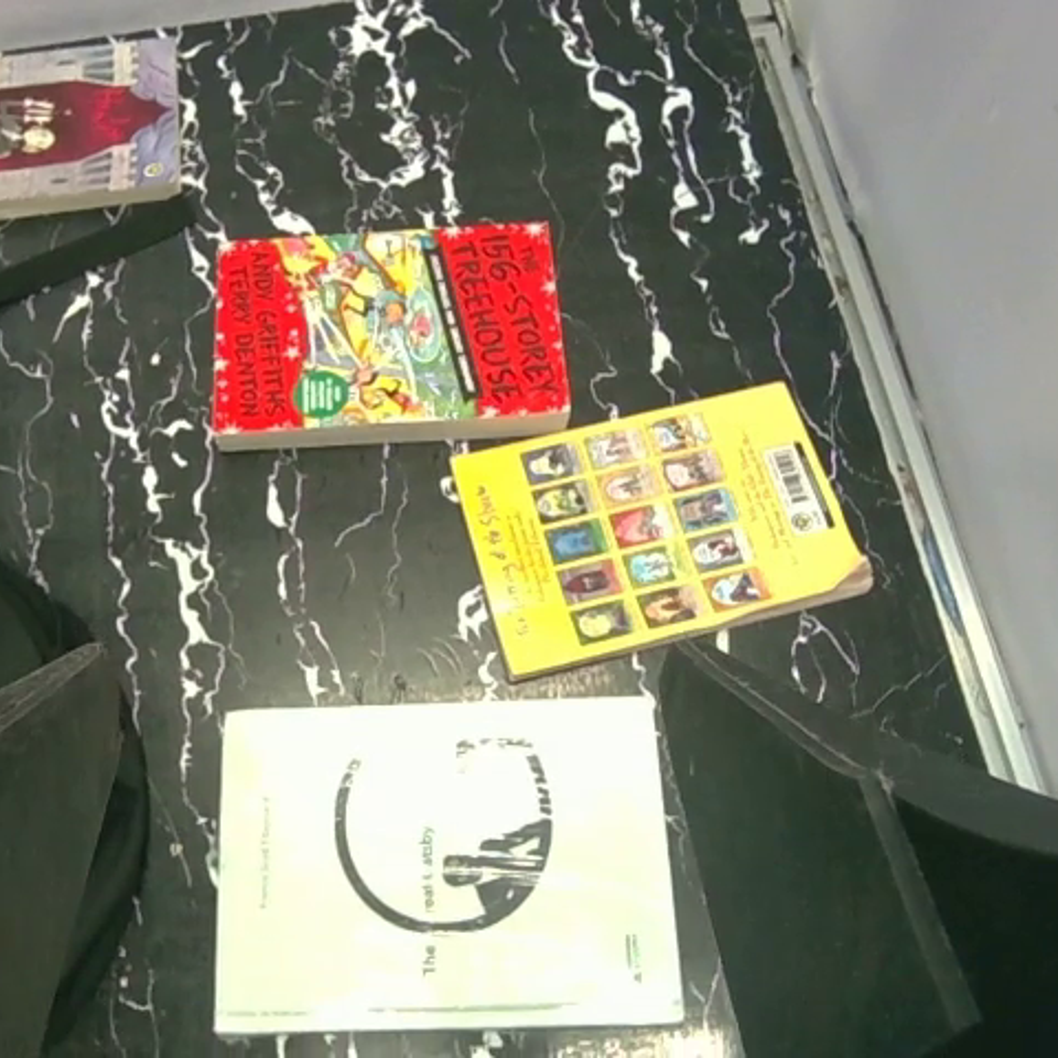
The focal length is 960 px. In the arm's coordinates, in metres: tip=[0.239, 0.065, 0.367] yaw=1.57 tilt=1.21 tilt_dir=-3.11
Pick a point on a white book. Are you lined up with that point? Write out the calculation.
White book: at (446, 865)
Spot straight below the gripper: (429, 799)
Gap right in the image ≈ 0.008 m
Gap up in the image ≈ -0.031 m
Image right, in the arm's axes = (cos(yaw), sin(yaw)) = (cos(1.57), sin(1.57)) = (0.001, 1.000)
Image up, in the arm's axes = (-sin(yaw), cos(yaw)) = (-1.000, 0.001)
Move = gap right × image right + gap up × image up = 0.008 × (0.001, 1.000) + (-0.031) × (-1.000, 0.001) = (0.031, 0.008) m
Target = tip + move = (0.239, 0.065) + (0.031, 0.008) = (0.270, 0.073) m
Length of the move = √(0.031² + 0.008²) = 0.032 m
Lined up (within 0.02 m)? 0.032 ≥ 0.02, so no
